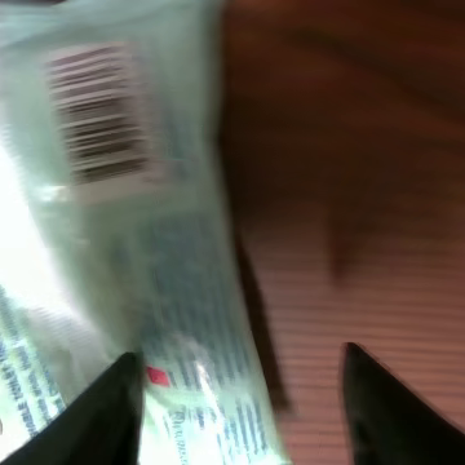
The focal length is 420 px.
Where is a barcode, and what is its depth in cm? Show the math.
Position in the image: (93, 79)
Edges: (87, 47), (113, 179)
Apparent size = √((113 − 87)² + (179 − 47)²) = 135 px
Real size ≈ 2.8 cm
Distance from the camera = focal length × real size ÷ apparent size = 420 × 2.8 ÷ 135 = 8.7 cm
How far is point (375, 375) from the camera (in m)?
0.077
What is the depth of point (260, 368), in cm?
11.9
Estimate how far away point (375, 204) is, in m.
0.107
